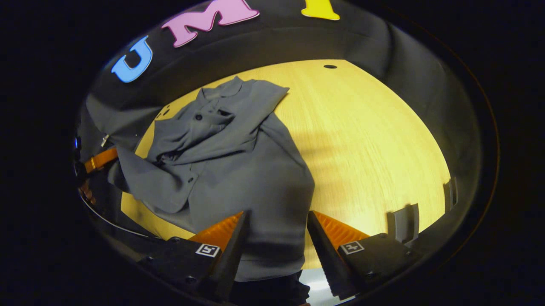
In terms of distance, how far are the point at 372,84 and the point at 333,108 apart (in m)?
0.227

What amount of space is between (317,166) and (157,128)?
507 millimetres

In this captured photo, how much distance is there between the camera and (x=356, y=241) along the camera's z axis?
61 mm

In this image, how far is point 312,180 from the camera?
0.597 feet

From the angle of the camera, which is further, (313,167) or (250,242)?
(313,167)

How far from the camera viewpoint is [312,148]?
0.214 metres

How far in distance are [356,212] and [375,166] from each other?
0.086 metres

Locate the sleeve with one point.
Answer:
(157, 182)

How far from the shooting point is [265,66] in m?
0.512

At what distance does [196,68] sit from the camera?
43.4 centimetres

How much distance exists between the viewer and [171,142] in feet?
0.808

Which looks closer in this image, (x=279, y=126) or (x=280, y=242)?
(x=280, y=242)

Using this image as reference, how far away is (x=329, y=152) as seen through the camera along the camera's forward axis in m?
0.203

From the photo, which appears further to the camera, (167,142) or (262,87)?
(262,87)

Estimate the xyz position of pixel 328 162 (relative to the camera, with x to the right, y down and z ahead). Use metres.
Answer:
(0.083, 0.009, 0.195)

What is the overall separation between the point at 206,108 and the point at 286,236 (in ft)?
1.541

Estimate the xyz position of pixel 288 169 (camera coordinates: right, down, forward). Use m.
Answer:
(0.022, 0.022, 0.198)

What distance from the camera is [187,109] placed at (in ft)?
1.467
